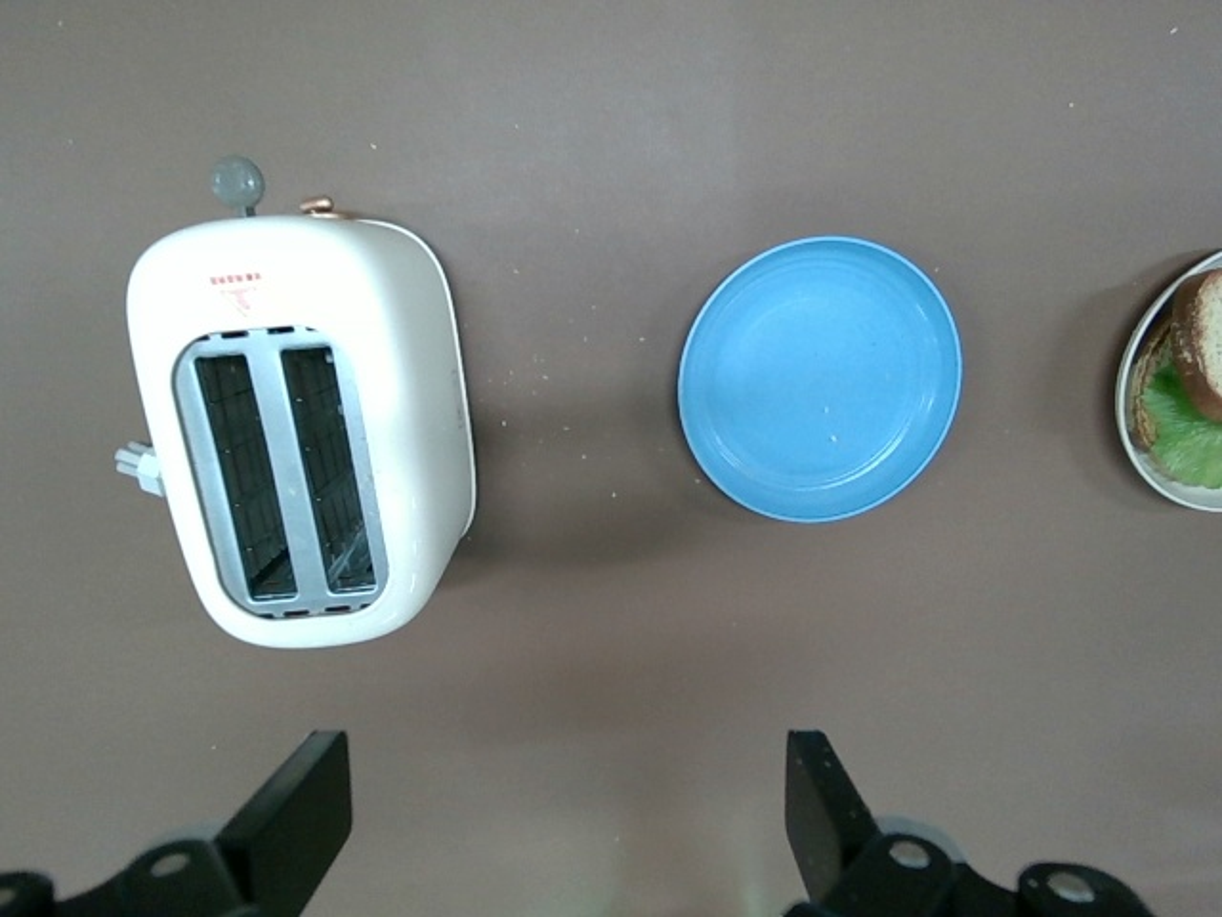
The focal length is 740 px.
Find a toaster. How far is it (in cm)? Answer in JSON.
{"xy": [308, 457], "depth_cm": 38.2}
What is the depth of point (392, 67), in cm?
46.6
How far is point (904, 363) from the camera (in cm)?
52.7
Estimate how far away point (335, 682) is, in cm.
57.9
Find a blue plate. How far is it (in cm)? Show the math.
Pixel: (821, 371)
Edge pixels: (820, 237), (820, 520)
Apparent span = 520 − 237 = 283 px
Actual span ≈ 19.8 cm
Depth = focal length × actual span / apparent span = 740 × 19.8 / 283 = 51.8 cm
